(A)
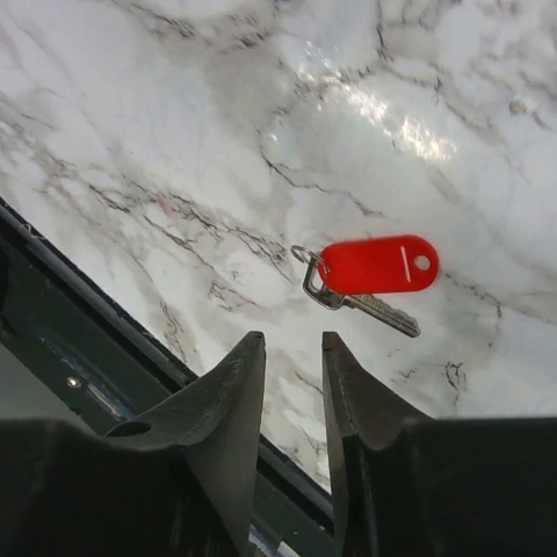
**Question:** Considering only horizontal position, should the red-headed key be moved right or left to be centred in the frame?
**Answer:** left

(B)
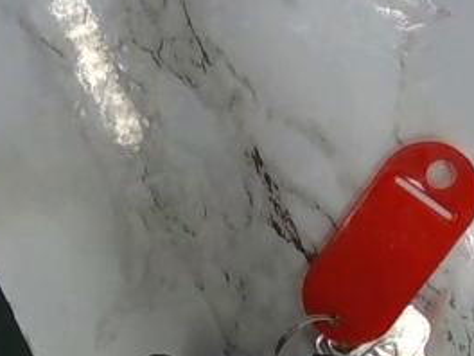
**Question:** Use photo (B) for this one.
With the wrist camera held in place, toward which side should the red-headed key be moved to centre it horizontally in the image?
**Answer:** left

